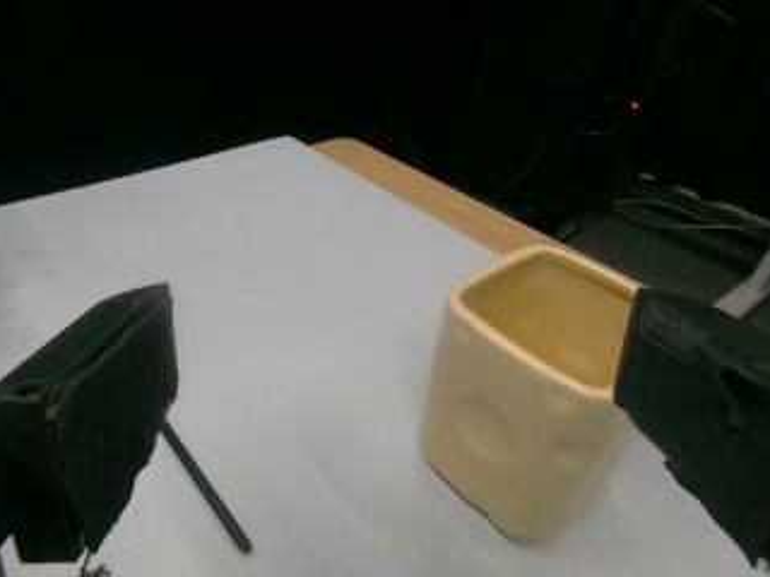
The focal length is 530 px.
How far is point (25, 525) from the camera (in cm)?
6.6
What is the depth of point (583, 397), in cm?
18.7
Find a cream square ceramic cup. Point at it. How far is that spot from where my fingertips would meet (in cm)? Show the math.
Where the fingertips would meet: at (384, 318), depth ~ 11.2 cm
Cream square ceramic cup: at (525, 426), depth ~ 21.0 cm
Forward = object depth - fingertip depth = 21.0 - 11.2 = 9.8 cm
Right of the fingertips ~ 6.4 cm
Down from the fingertips ~ 4.9 cm
Straight-line distance = sqrt(forward**2 + right**2 + down**2) = sqrt(9.8**2 + 6.4**2 + 4.9**2) = 12.7 cm
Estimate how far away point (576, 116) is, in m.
1.476
